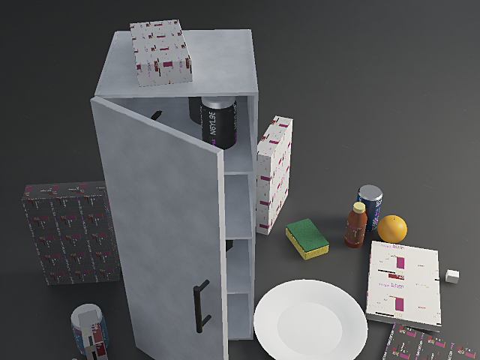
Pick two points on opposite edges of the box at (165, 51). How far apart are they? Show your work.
Physical span ~ 8.8 cm
Edges: (134, 55), (187, 49)
Span in pixels = sqrt((187 - 134)**2 + (55 - 49)**2) = 53 px
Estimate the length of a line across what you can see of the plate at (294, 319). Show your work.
Physical span ~ 26.1 cm
Edges: (253, 319), (365, 319)
Span in pixels = 365 - 253 = 112 px
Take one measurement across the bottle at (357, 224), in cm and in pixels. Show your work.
Physical span ~ 4.8 cm
Edges: (346, 223), (365, 226)
Span in pixels = sqrt((365 - 346)**2 + (226 - 223)**2) = 19 px
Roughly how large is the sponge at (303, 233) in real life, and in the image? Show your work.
Physical span ~ 11.4 cm
Edges: (295, 222), (319, 254)
Span in pixels = sqrt((319 - 295)**2 + (254 - 222)**2) = 40 px
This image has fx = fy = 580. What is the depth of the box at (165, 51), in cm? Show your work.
Distance = focal length * physical span / span in pixels = 580 * 8.8 / 53 = 96.3 cm
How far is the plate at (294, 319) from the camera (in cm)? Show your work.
Distance = focal length * physical span / span in pixels = 580 * 26.1 / 112 = 135.2 cm
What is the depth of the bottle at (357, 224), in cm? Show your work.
Distance = focal length * physical span / span in pixels = 580 * 4.8 / 19 = 146.5 cm
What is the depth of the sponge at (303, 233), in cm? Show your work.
Distance = focal length * physical span / span in pixels = 580 * 11.4 / 40 = 165.3 cm
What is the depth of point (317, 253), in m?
1.530
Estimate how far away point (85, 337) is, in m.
1.131
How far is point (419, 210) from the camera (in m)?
1.683
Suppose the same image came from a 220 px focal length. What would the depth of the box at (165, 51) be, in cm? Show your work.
Distance = focal length * physical span / span in pixels = 220 * 8.8 / 53 = 36.5 cm
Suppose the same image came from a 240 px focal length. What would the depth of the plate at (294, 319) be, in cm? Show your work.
Distance = focal length * physical span / span in pixels = 240 * 26.1 / 112 = 55.9 cm
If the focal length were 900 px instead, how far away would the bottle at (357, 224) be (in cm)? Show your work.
Distance = focal length * physical span / span in pixels = 900 * 4.8 / 19 = 227.4 cm
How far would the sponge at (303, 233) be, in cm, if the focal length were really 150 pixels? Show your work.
Distance = focal length * physical span / span in pixels = 150 * 11.4 / 40 = 42.8 cm
